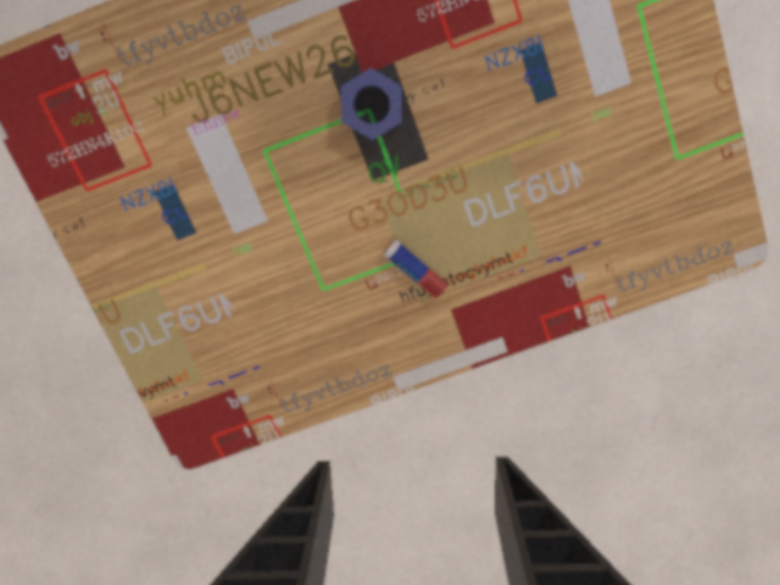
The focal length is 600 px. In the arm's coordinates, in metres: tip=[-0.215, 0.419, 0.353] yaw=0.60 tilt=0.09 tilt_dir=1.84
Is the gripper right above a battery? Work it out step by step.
Battery: at (414, 268)
Going straight down, the gripper lands at: (397, 260)
Offset right in the image ~ 0.012 m
Offset up in the image ~ -0.006 m
Image right, in the arm's axes = (cos(yaw), sin(yaw)) = (cos(0.60), sin(0.60)) = (0.825, 0.565)
Image up, in the arm's axes = (-sin(yaw), cos(yaw)) = (-0.565, 0.825)
Move = offset right * image right + offset up * image up = 0.012 * (0.825, 0.565) + (-0.006) * (-0.565, 0.825) = (0.013, 0.002) m
Goal = tip + move = (-0.215, 0.419) + (0.013, 0.002) = (-0.202, 0.421) m
Distance to move = sqrt(0.013**2 + 0.002**2) = 0.013 m
Lined up (within 0.02 m)? 0.013 < 0.02, so yes
